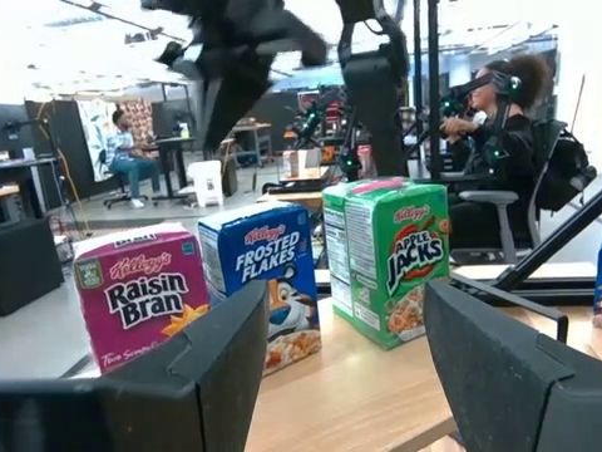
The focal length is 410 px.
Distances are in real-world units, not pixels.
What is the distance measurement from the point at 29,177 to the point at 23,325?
1.479m

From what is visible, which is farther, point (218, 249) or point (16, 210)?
point (16, 210)

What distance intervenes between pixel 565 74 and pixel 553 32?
46.6 cm

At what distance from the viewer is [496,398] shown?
71 mm

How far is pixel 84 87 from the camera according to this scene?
5.258 m

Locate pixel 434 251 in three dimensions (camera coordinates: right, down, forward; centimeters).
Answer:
(10.9, 2.1, 32.8)

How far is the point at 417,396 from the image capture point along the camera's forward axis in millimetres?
272

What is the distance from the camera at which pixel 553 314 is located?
28.9 centimetres

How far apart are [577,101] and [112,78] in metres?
5.396

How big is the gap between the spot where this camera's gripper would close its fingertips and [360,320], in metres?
0.254

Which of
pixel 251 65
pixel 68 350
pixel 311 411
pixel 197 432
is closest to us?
pixel 197 432

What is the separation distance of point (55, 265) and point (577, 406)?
13.200 feet

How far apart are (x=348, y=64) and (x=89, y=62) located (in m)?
5.673

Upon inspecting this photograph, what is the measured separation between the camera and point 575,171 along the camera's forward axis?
1.840 metres

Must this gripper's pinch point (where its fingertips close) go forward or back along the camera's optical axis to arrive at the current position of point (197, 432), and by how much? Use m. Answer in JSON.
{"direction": "back", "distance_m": 0.052}

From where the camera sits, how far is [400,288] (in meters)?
0.320

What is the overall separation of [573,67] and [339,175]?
3472 millimetres

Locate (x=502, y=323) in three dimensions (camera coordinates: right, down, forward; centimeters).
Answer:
(4.0, 1.9, 7.8)

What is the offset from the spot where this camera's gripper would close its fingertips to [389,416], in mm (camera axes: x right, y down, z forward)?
(43, 102, 148)

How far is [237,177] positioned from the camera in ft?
17.455

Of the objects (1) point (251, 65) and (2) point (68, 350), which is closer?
(1) point (251, 65)

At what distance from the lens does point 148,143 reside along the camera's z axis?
5.301 metres

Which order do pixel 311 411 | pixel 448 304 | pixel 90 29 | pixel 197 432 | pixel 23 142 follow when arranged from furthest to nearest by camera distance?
pixel 90 29, pixel 23 142, pixel 311 411, pixel 448 304, pixel 197 432

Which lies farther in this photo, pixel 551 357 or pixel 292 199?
pixel 292 199

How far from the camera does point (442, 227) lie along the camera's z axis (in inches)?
12.90

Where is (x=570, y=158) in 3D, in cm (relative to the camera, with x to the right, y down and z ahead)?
(124.6, -31.1, 182.6)

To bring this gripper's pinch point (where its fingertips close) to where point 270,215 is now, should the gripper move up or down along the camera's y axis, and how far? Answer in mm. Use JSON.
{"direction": "up", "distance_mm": 27}
